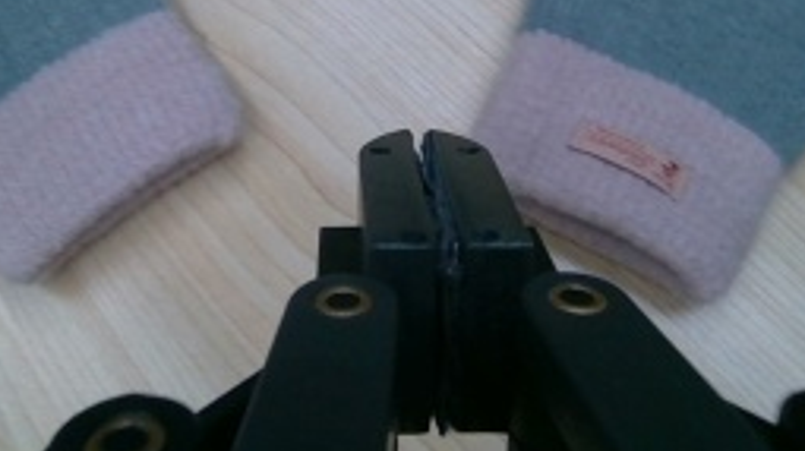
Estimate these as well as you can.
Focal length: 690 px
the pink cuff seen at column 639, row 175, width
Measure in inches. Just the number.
2.1
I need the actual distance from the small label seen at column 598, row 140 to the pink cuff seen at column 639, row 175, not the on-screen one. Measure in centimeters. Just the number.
1.4
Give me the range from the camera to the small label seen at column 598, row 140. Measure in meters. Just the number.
0.192
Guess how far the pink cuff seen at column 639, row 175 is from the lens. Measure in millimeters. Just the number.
186
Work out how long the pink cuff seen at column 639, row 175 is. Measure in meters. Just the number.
0.080
